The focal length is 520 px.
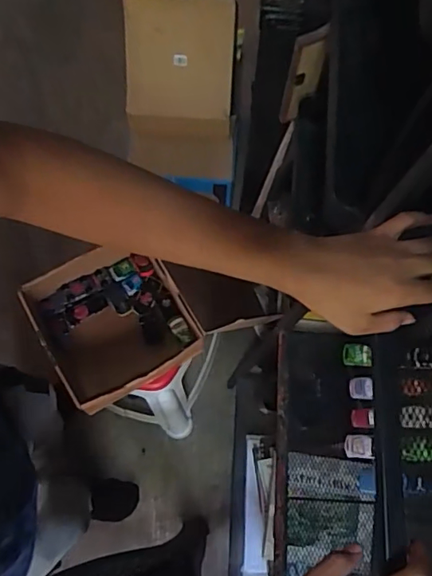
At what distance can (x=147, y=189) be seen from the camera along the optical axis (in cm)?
41.8

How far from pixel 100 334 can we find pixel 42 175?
700 millimetres

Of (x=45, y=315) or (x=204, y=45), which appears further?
(x=204, y=45)

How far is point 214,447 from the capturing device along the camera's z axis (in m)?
1.446

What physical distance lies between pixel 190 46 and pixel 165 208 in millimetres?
1001

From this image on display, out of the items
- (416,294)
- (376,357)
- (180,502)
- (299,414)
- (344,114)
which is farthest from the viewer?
(180,502)

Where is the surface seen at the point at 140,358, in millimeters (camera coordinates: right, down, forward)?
(-150, 143, 1038)

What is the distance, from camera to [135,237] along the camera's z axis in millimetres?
430

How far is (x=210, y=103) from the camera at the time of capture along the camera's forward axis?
1346mm

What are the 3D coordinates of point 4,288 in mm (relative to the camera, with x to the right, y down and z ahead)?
(-521, 5, 1303)

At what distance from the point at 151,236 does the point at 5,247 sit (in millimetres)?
969

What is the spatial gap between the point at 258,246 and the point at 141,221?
0.097 meters

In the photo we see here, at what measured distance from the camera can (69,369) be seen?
40.03 inches

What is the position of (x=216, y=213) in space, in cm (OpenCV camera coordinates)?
(0.0, -5.9, 43.5)

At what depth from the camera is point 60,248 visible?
4.278ft

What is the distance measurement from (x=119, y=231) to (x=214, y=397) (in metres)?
1.127

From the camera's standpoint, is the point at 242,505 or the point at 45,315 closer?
the point at 45,315

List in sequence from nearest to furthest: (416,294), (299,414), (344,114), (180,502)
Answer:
(416,294), (344,114), (299,414), (180,502)

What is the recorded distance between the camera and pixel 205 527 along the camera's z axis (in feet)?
4.481

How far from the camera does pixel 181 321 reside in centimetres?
104.4

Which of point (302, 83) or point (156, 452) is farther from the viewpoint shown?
point (156, 452)

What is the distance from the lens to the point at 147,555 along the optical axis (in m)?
0.963

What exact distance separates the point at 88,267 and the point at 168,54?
1.921 feet
